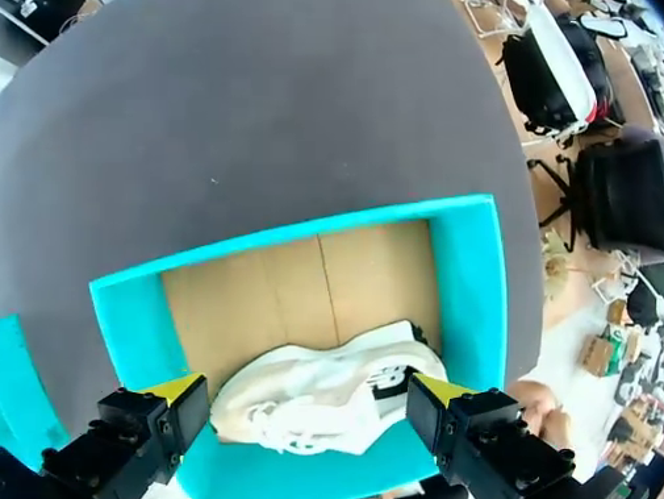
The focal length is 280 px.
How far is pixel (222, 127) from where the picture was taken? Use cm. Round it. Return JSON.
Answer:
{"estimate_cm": 32}
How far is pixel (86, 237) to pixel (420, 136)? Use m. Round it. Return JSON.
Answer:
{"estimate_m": 0.51}
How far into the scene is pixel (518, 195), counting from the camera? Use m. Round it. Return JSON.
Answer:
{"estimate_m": 0.38}
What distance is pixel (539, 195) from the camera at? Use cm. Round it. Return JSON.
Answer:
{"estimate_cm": 124}
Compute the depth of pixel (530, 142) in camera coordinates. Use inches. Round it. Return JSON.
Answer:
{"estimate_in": 48}
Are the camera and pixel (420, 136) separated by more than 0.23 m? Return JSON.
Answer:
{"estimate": true}
